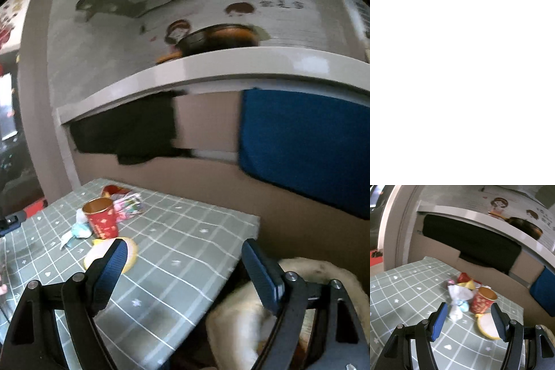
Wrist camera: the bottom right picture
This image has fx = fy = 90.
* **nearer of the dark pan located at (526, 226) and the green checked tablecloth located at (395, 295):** the green checked tablecloth
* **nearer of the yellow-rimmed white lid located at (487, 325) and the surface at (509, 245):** the yellow-rimmed white lid located at (487, 325)
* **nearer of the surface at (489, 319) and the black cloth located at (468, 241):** the surface at (489, 319)
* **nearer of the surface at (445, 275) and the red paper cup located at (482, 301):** the red paper cup located at (482, 301)
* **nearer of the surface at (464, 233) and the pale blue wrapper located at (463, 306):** the pale blue wrapper located at (463, 306)
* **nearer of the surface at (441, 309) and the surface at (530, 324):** the surface at (441, 309)
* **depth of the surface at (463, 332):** 20.7 cm
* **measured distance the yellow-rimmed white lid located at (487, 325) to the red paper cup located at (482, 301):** 7.6 cm
